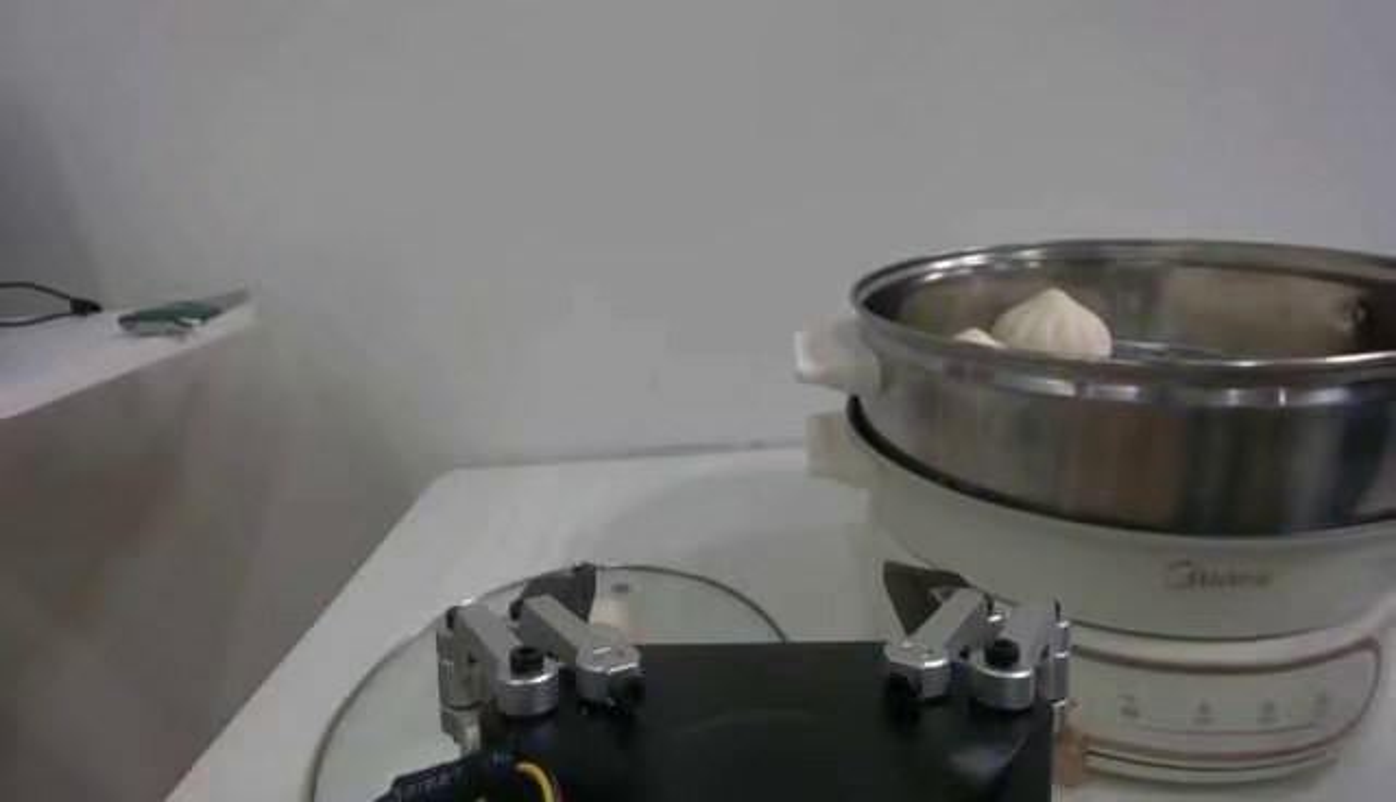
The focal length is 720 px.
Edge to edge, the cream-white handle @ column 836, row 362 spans 2 inches.
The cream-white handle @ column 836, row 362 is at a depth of 15 inches.
